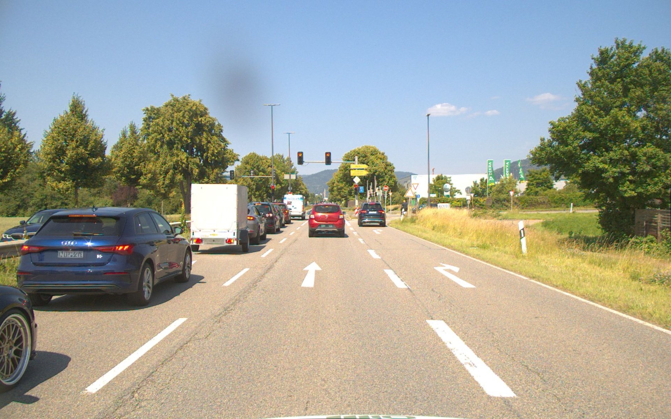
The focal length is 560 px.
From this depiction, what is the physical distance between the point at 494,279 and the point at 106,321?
24.9 feet

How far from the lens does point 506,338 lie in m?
6.65

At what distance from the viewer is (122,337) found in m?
6.53

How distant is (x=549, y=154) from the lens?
2683 cm

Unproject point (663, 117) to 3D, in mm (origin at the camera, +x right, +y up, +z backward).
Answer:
(14048, 3700, -24558)

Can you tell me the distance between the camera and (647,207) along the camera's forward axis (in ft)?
84.8

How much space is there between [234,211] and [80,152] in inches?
1356

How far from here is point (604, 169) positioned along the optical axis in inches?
1026

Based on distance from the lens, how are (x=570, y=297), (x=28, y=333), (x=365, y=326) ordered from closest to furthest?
(x=28, y=333) < (x=365, y=326) < (x=570, y=297)

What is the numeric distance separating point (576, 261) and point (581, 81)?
16.3 metres

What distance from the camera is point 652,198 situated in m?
25.8

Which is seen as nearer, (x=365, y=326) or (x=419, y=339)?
(x=419, y=339)

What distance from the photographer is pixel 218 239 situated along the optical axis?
675 inches

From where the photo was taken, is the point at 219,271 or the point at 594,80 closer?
the point at 219,271

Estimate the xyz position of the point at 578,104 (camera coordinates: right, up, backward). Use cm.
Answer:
(1100, 446, -2608)

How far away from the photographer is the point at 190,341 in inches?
249

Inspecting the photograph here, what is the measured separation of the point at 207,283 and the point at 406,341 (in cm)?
565

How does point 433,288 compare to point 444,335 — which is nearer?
point 444,335

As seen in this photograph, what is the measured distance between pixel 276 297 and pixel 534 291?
15.1 ft

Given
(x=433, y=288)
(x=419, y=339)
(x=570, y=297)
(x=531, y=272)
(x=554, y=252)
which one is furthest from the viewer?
(x=554, y=252)

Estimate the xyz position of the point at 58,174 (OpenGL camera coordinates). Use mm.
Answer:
(-23277, 2520, -46454)

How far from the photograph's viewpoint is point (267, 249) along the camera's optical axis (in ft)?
63.6

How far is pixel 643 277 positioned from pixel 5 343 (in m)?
11.9
